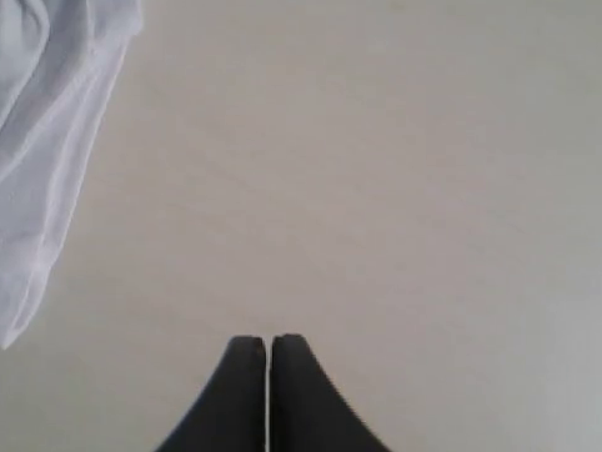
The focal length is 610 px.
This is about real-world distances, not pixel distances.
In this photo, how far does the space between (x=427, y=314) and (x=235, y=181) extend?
9.1 centimetres

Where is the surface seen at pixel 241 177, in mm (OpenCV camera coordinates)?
(-23, -18, 233)

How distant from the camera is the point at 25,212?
22.2 centimetres

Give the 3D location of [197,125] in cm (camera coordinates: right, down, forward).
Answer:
(-3.9, -3.8, 23.0)

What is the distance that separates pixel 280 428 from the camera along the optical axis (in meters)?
0.097

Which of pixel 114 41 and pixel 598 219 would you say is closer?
pixel 114 41

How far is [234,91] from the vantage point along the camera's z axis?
23.0 centimetres

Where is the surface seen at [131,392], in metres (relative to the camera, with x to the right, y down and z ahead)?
(-0.066, 0.065, 0.237)

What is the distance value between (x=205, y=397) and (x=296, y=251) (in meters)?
0.147

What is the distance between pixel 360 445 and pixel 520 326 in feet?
0.608

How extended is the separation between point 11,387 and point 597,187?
23.8 centimetres

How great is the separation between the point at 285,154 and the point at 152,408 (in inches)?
4.38

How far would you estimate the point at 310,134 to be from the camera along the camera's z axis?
23.4cm

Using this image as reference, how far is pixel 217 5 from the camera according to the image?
226 millimetres

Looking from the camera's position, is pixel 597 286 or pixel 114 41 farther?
pixel 597 286

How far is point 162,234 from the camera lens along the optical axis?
0.763 feet

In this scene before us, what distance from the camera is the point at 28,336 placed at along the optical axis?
9.13 inches

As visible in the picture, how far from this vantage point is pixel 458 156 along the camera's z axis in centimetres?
24.0

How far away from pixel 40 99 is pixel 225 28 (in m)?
0.072

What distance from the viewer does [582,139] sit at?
0.243 metres
